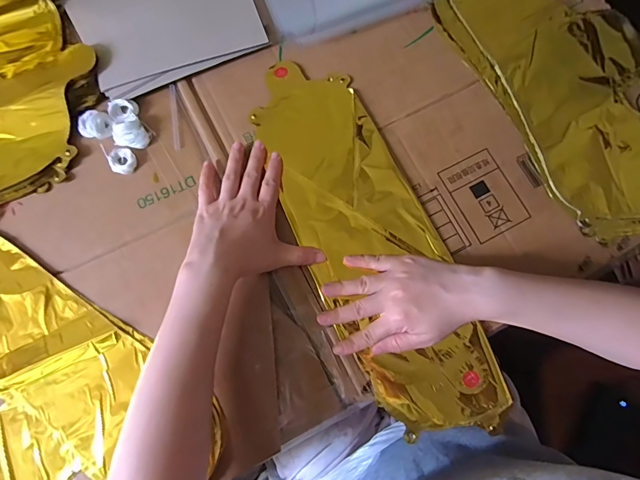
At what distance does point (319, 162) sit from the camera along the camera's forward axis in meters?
0.41

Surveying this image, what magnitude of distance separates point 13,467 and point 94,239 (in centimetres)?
21.3

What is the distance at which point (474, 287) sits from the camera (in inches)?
13.34

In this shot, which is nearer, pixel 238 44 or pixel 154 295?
pixel 154 295

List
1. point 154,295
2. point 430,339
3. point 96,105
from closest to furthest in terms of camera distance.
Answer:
point 430,339 < point 154,295 < point 96,105

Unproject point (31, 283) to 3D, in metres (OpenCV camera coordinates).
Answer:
(-0.285, 0.043, 0.383)

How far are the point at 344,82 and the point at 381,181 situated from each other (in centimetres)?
12.9

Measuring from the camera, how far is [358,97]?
1.414ft

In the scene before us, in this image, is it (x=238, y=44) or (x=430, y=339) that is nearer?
(x=430, y=339)

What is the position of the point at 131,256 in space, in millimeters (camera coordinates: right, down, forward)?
(-191, 17, 392)

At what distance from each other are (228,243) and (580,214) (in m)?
0.37

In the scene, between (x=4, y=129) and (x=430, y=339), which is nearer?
(x=430, y=339)

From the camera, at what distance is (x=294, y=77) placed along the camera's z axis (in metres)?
0.44

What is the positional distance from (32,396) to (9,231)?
16.8 centimetres

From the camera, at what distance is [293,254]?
37.8cm

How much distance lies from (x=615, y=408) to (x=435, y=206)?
60.0 cm

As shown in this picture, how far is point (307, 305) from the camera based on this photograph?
1.260 ft

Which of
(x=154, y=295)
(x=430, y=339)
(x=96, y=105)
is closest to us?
(x=430, y=339)

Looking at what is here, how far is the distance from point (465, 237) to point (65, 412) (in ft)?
1.40

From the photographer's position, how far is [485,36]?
0.45m

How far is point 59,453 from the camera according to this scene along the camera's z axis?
13.80 inches

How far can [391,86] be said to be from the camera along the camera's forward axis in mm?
438

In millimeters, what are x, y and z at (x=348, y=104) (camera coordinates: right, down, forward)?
(33, -153, 426)
